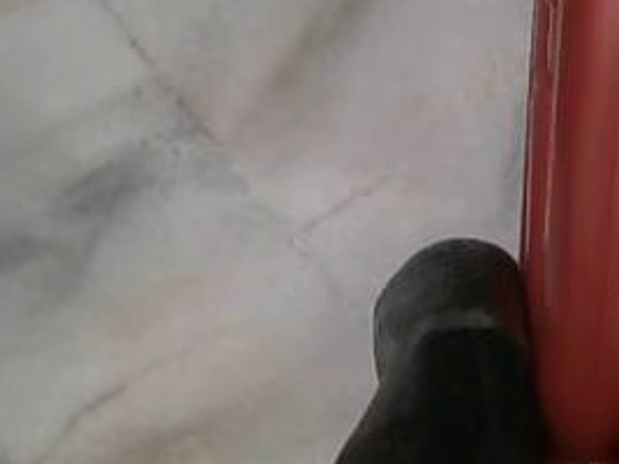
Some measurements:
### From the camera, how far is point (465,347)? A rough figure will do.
7 centimetres

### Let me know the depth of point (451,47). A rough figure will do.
82 centimetres

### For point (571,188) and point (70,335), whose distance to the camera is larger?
point (70,335)

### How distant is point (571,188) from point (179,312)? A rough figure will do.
75 centimetres

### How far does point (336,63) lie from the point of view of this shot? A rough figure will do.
83 centimetres

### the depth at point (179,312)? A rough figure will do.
81 centimetres

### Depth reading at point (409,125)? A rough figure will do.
81 centimetres

